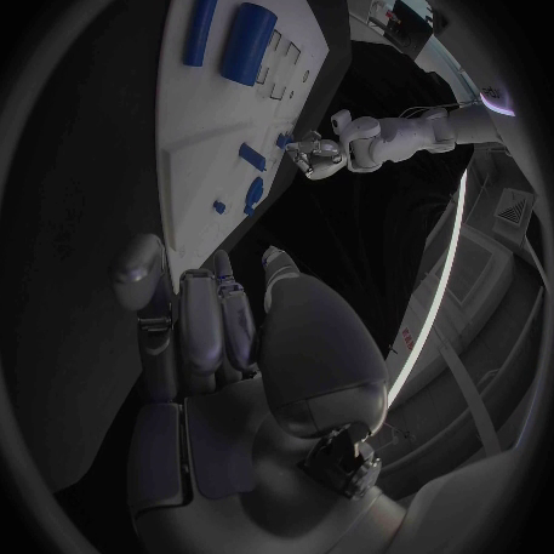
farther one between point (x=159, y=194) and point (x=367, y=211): Point (x=367, y=211)
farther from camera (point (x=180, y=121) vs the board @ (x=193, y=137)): The board @ (x=193, y=137)
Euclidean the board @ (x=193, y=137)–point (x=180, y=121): 22 mm
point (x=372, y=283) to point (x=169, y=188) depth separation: 775 mm
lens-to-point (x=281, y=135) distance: 286 mm
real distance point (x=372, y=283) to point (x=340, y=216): 388 mm
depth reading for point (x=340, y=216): 792 mm
